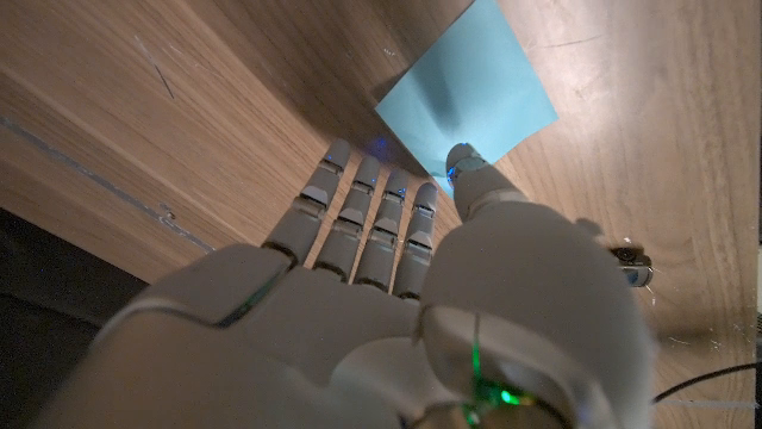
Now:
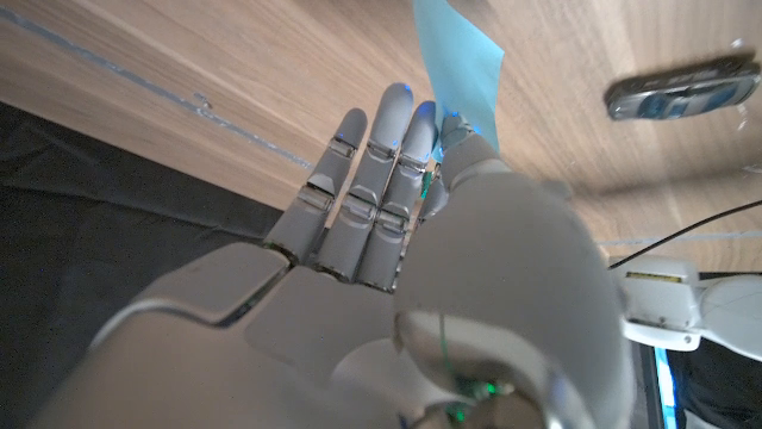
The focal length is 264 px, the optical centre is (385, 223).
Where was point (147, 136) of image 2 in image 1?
[96, 232]
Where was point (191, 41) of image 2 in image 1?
[170, 164]
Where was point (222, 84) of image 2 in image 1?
[190, 200]
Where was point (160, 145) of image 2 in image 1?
[107, 242]
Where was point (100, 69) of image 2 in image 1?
[70, 170]
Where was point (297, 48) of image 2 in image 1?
[268, 185]
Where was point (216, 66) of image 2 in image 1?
[188, 186]
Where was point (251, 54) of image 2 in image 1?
[225, 183]
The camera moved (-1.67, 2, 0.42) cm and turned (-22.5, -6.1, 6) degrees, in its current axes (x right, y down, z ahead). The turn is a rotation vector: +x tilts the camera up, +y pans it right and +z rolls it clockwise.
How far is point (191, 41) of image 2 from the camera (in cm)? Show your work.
Match in image 1: (170, 164)
Lens distortion: small, but non-square pixels can throw off triangulation
Estimated depth ≈ 23.1 cm
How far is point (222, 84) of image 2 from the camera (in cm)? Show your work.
Match in image 1: (190, 200)
Lens distortion: small, but non-square pixels can throw off triangulation
Estimated depth ≈ 27.5 cm
